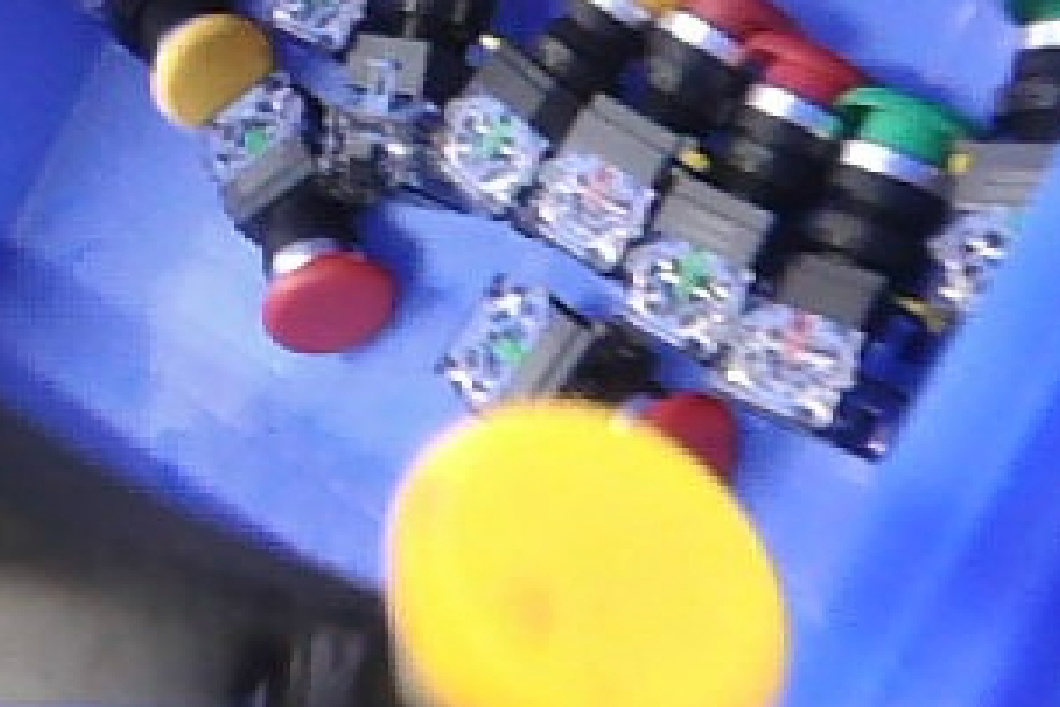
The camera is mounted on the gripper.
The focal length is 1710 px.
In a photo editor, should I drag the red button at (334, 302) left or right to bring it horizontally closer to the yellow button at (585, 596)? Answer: right
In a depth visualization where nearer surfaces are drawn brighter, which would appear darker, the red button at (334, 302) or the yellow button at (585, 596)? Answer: the red button
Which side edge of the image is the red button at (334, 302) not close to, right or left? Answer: right
